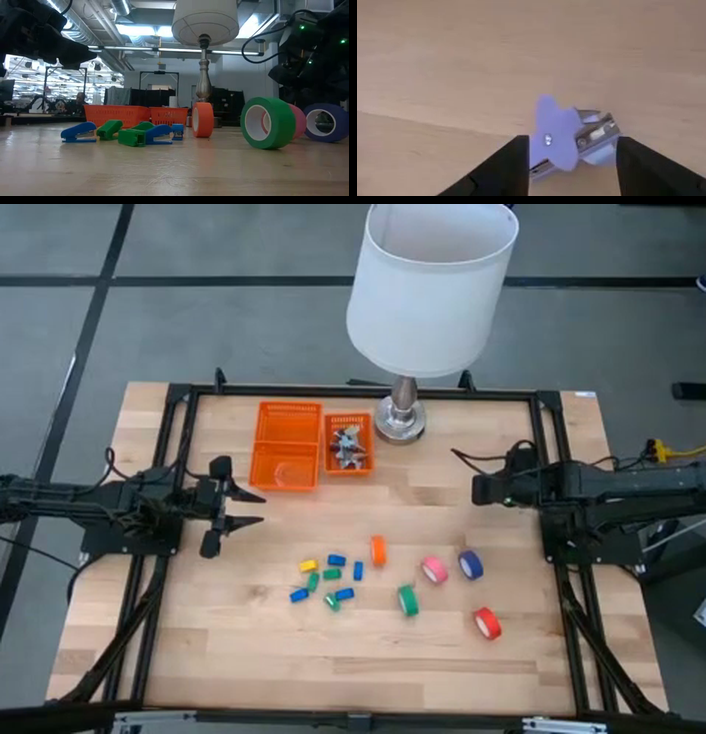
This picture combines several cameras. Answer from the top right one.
Determine the axial distance between the fingertips and the small remover at pixel 568,142. Answer in a sentence.
Moving straight along its axis, the tool tip reaches the level of the small remover at pixel 568,142 after 1.4 in.
